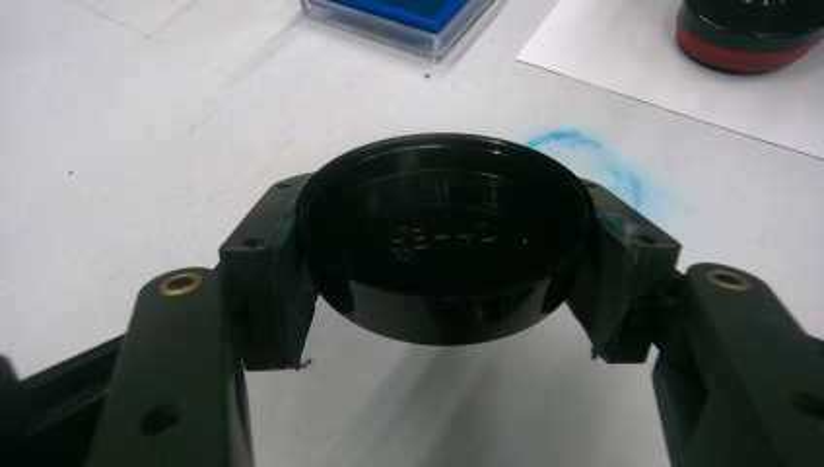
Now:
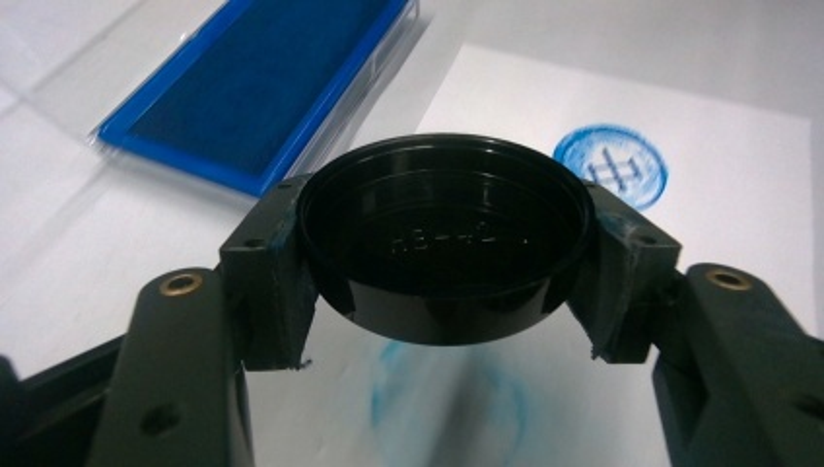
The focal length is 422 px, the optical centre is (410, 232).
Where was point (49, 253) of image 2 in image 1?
[261, 69]
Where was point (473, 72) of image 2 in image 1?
out of view
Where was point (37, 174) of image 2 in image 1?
[249, 19]
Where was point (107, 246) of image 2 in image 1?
[304, 66]
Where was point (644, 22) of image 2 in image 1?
out of view
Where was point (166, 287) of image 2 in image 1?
on the gripper
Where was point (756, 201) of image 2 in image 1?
out of view
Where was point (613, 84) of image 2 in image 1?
out of view
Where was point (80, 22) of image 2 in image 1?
out of view
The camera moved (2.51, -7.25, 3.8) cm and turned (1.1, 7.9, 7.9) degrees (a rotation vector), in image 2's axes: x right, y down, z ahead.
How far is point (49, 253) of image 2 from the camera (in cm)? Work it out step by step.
Same point in image 1: (261, 69)
Lens distortion: small
Without the rotation = (261, 69) rotated by (-1.1, -7.9, -7.9) degrees = (171, 95)
Parallax in y = 95 − 253 = -158 px
Pixels from centre = 95 − 232 = -137 px
Depth = (focal length × move down − pixels from centre × move ahead) ÷ parallax = (422 × (-7.25) − (-137) × 3.8) ÷ (-158) = (-3059.5 − (-520.6)) ÷ (-158) = -2538.9 ÷ (-158) = 16.1 cm
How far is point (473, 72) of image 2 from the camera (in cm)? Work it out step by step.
Same point in image 1: out of view, so can't triangulate
Estimated depth ≈ 19.4 cm
